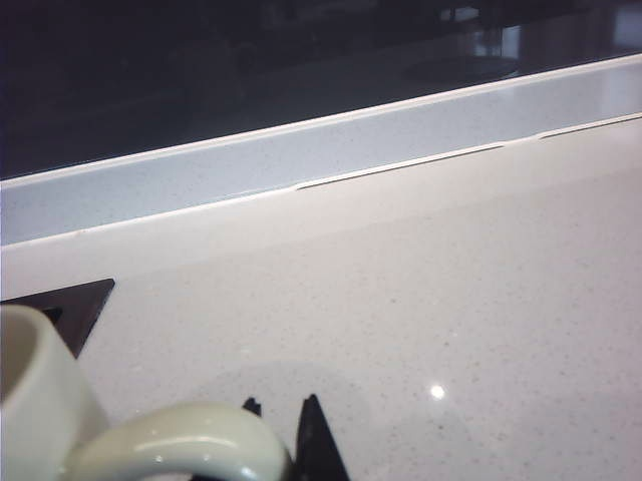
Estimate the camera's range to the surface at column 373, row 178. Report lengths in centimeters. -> About 40.3 centimeters.
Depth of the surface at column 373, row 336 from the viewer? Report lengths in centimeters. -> About 22.1 centimeters.
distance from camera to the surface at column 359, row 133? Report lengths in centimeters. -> About 40.1 centimeters.
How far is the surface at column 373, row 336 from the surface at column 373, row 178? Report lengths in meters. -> About 0.209 meters.
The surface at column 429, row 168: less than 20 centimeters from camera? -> No.
